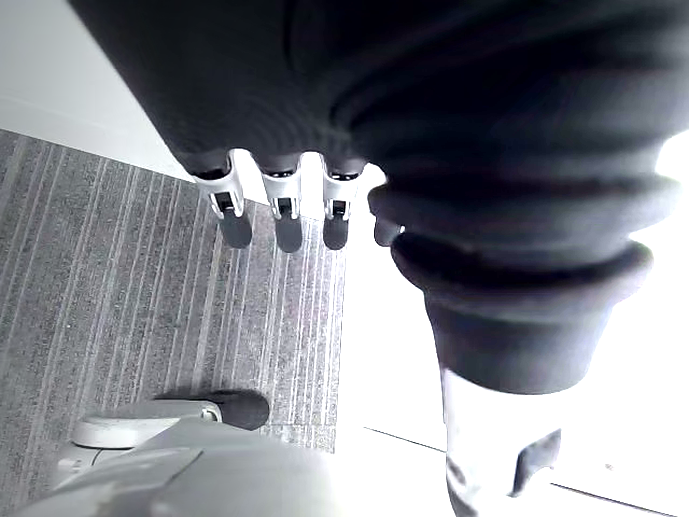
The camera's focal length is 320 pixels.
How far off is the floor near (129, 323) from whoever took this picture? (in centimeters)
53.5 cm
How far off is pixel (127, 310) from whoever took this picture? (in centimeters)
53.7 cm
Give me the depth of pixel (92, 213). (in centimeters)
53.9 cm
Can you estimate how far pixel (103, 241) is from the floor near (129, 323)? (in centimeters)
14.2 cm
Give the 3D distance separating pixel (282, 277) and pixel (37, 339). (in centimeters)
37.9 cm
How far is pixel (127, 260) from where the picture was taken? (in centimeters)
54.8 cm
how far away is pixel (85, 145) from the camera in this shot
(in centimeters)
54.3 cm
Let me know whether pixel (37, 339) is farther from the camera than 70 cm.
no
